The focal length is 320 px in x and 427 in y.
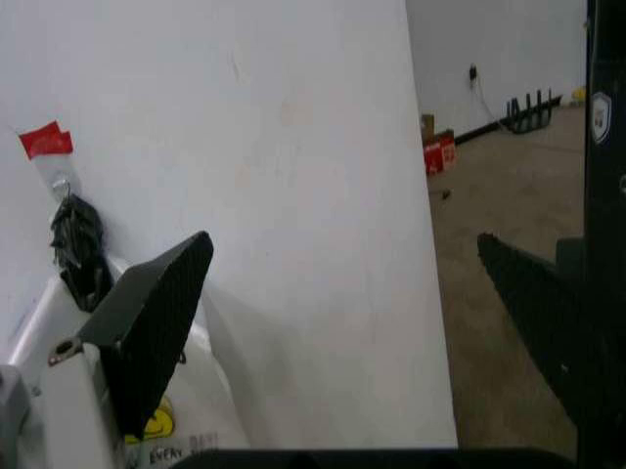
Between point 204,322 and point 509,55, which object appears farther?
point 509,55

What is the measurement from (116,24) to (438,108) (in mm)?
2529

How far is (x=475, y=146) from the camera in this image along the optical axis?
2.499m

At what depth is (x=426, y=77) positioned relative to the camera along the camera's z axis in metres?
2.462

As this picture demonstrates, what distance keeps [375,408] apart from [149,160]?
1.586 ft

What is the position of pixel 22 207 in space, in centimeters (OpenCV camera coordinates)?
(-39.0, -3.0, 42.3)

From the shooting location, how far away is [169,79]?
16.42 inches

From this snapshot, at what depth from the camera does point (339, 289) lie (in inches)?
20.30

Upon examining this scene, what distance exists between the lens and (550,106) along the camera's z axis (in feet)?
8.387

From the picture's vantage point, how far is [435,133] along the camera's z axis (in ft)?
8.315

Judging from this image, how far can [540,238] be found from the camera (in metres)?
1.264

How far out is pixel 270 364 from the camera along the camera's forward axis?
0.526 meters

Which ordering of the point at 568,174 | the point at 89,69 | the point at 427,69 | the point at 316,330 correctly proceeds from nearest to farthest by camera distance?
the point at 89,69 < the point at 316,330 < the point at 568,174 < the point at 427,69

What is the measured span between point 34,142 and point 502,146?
8.697ft

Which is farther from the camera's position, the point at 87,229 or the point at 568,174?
the point at 568,174

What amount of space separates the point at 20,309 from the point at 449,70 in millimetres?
2723

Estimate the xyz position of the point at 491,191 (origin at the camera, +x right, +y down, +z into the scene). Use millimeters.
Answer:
(1013, -193, 1767)

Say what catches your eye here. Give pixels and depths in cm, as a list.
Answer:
- garbage bag [201,410]: 45.7 cm
